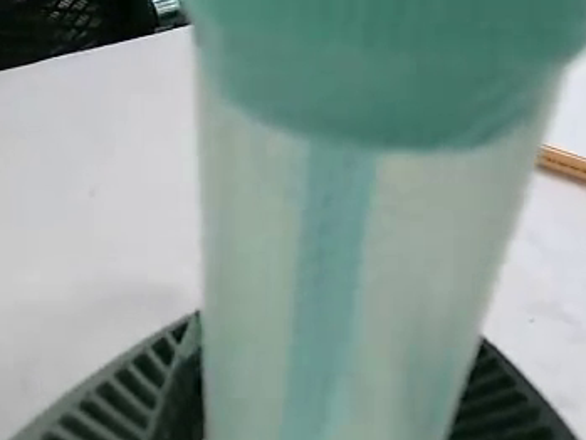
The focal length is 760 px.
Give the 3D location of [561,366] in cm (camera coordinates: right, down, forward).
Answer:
(9.9, 5.4, 29.1)

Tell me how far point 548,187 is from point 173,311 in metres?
0.194

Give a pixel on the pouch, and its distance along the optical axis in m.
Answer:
(363, 284), 0.083 m

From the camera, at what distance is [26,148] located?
0.377m

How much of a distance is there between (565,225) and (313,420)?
285mm

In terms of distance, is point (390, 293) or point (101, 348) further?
point (101, 348)

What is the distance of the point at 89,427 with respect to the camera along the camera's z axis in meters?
0.095

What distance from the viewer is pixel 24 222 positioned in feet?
1.094

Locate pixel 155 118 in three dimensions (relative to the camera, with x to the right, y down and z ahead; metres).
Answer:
(-0.074, -0.054, 0.400)

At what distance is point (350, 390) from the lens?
91mm

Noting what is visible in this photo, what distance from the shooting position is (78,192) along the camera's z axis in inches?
13.82

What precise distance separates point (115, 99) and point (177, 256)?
13.5 cm

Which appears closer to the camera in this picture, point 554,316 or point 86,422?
point 86,422

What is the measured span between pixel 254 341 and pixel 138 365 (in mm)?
24

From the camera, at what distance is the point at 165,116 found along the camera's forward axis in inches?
15.81

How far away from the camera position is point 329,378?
9.0 centimetres

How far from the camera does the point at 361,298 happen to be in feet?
0.275
